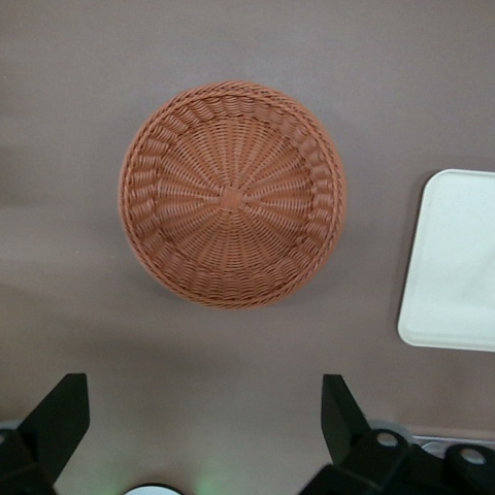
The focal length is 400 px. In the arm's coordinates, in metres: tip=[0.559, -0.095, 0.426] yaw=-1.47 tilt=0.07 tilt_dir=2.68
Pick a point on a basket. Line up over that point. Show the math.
Basket: pixel (231, 188)
Where the gripper would land: (238, 224)
Gap right in the picture: about -0.008 m
Gap up in the picture: about 0.051 m
Picture right, in the arm's axes = (cos(yaw), sin(yaw)) = (cos(-1.47), sin(-1.47)) = (0.101, -0.995)
Picture up, in the arm's axes = (-sin(yaw), cos(yaw)) = (0.995, 0.101)
Move = gap right * picture right + gap up * picture up = -0.008 * (0.101, -0.995) + 0.051 * (0.995, 0.101) = (0.050, 0.013) m
New position = tip + move = (0.559, -0.095) + (0.050, 0.013) = (0.609, -0.082) m
Distance to move = sqrt(0.050^2 + 0.013^2) = 0.052 m
Already lined up (within 0.02 m)? 0.052 >= 0.02, so no
